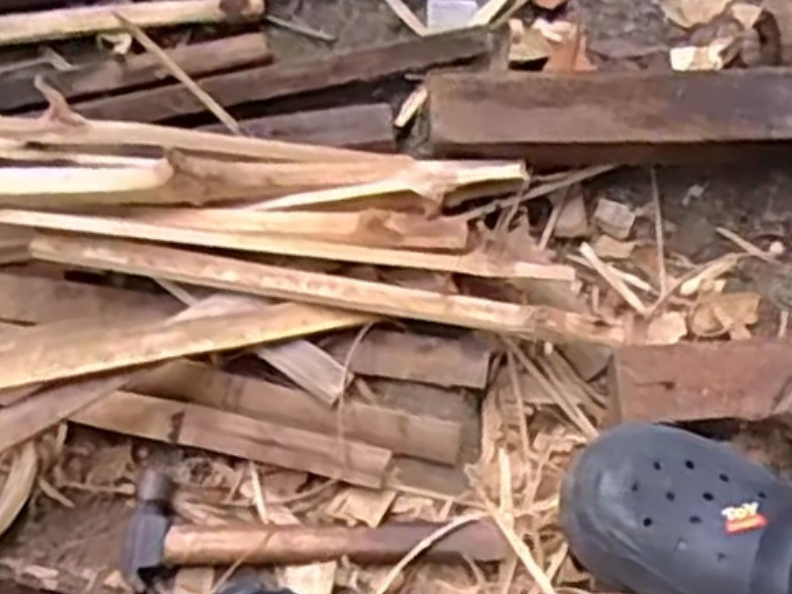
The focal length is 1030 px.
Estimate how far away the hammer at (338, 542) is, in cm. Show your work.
Opposite edges: (122, 557), (501, 535)
True size parallel to the image plane ≈ 24.9 cm
Size in the image = √((501 - 122)² + (557 - 535)²) = 380 px
Depth = focal length × true size / size in the image = 1030 × 24.9 / 380 = 67.5 cm
